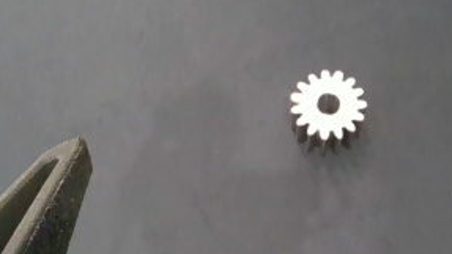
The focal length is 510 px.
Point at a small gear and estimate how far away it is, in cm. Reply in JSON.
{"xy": [329, 106], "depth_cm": 36.4}
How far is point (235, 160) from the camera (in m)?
0.369
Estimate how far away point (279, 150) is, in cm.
36.9
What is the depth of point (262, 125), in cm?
37.5
